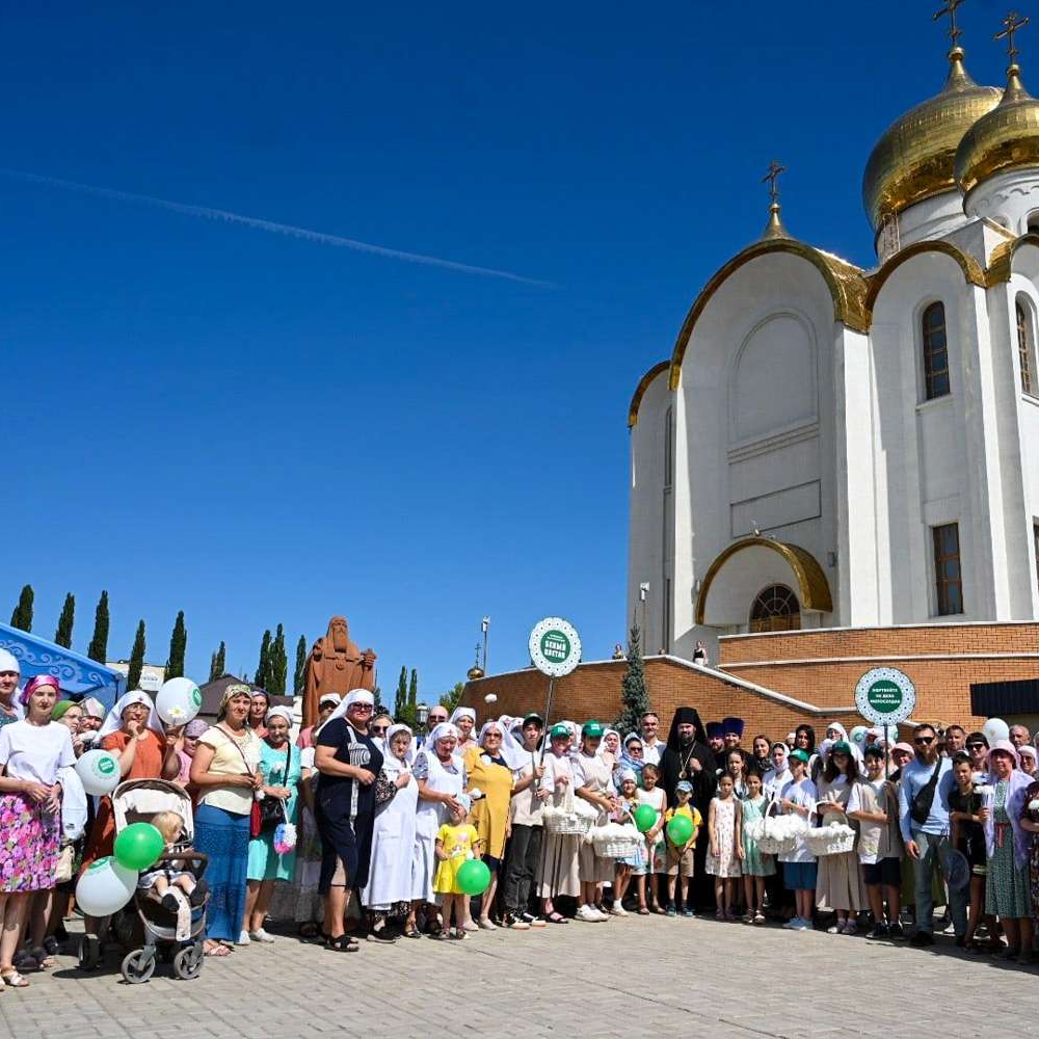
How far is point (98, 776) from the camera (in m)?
6.41
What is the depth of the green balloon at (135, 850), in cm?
573.0
